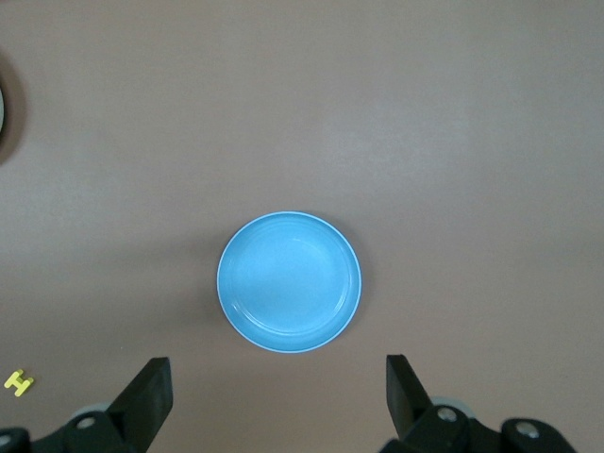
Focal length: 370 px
How far should the end effector advance along its axis to be level with the blue plate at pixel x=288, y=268? Answer in centimetres. Answer in JSON.

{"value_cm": 35.1}

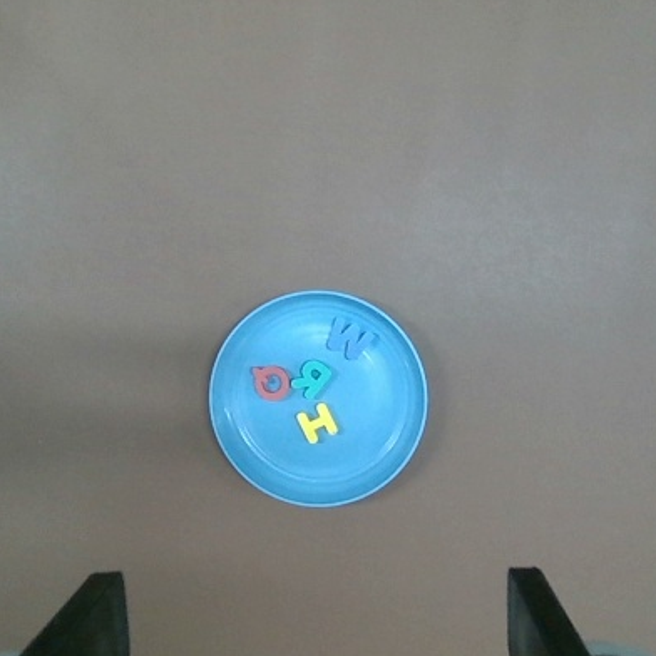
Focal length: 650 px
How far should the end effector advance along its axis to be level with the blue plate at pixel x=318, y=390? Answer in centimetres. Answer in JSON.

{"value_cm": 43.7}

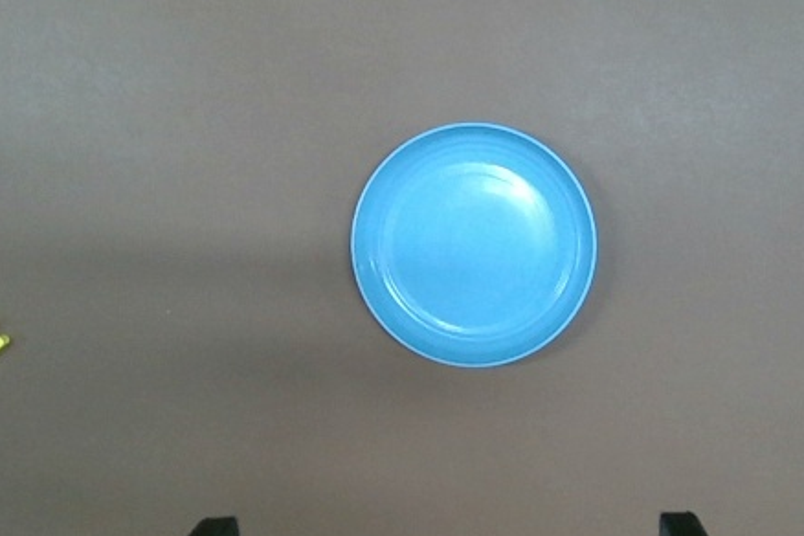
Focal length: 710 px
How far should the end effector advance along its axis to be level with the blue plate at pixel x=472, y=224? Answer in centimetres. Answer in JSON.

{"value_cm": 43.2}

